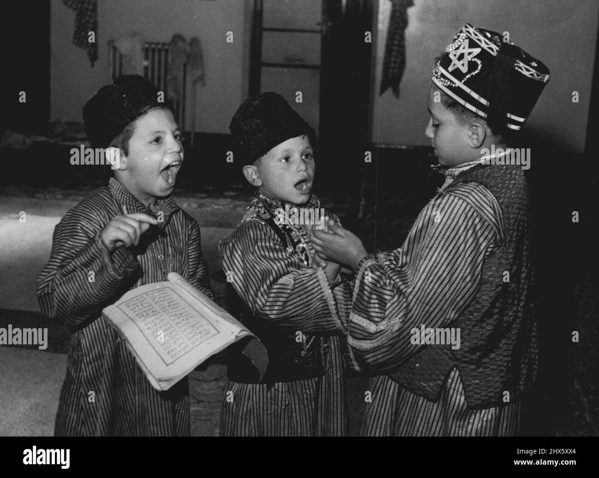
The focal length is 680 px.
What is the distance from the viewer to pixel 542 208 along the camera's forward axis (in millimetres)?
5691

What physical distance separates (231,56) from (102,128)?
6322 millimetres

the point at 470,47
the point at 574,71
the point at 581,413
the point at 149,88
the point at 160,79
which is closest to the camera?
the point at 470,47

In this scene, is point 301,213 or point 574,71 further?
point 574,71

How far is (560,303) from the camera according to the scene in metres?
4.34

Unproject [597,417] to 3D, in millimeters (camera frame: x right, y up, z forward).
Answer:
(1439, -860, 3275)

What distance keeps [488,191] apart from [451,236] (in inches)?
5.8

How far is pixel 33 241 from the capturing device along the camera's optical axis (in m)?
5.52

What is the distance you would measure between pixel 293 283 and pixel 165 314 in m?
0.34

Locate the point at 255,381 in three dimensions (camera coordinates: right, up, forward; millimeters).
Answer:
(-130, -424, 2021)

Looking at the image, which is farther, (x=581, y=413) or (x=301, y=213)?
(x=581, y=413)

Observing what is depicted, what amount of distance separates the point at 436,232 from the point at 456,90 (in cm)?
39

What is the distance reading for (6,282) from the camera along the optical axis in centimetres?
475

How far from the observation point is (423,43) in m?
7.39

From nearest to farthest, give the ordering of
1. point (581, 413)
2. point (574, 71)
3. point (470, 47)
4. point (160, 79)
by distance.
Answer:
1. point (470, 47)
2. point (581, 413)
3. point (574, 71)
4. point (160, 79)

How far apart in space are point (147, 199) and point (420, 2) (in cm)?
602

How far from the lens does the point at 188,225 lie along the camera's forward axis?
2.16 m

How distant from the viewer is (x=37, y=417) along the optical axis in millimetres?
3105

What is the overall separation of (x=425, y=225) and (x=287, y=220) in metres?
0.50

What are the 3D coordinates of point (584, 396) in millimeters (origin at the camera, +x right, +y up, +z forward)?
(1469, -814, 3506)

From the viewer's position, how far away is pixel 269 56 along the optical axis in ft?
26.6

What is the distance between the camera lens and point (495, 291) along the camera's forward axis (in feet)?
5.48

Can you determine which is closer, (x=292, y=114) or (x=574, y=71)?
(x=292, y=114)
